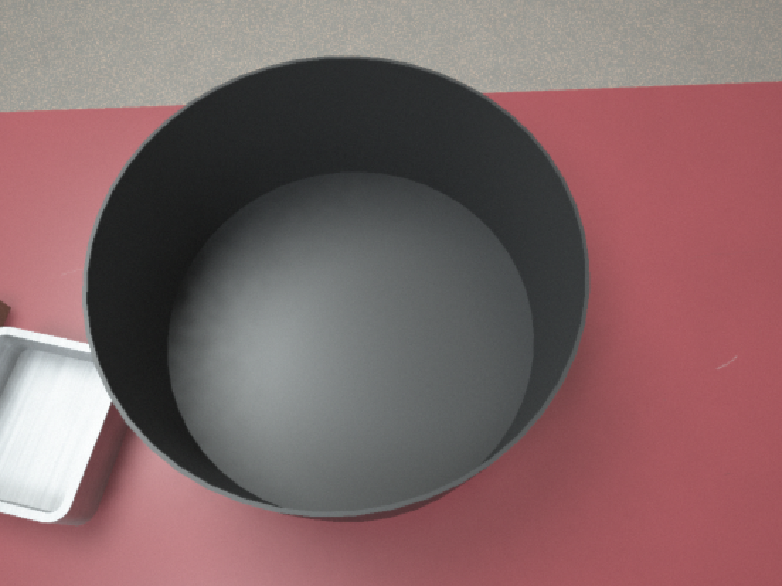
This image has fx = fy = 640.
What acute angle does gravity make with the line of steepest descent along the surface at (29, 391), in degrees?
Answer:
90
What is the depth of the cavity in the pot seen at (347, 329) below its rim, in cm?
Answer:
7.8
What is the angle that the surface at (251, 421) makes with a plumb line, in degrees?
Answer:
90
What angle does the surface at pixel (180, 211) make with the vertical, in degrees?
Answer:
2
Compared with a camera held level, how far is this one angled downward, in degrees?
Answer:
67
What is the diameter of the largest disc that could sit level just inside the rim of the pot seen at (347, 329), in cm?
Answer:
17.6
